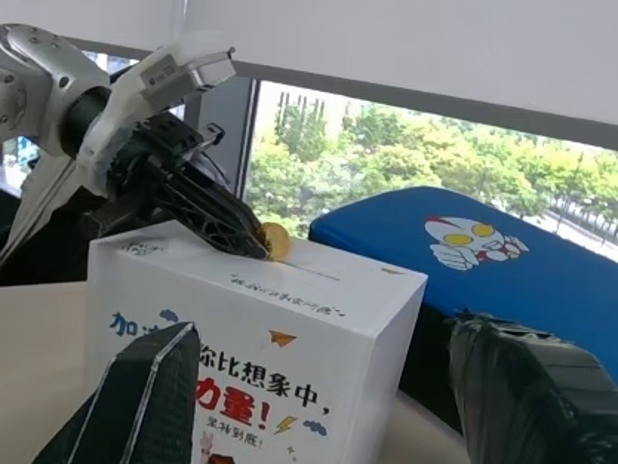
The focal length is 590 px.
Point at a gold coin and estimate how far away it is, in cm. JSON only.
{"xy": [277, 237], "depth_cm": 34.4}
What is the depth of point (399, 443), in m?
0.420
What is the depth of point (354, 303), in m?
0.295
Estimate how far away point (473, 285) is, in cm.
45.9
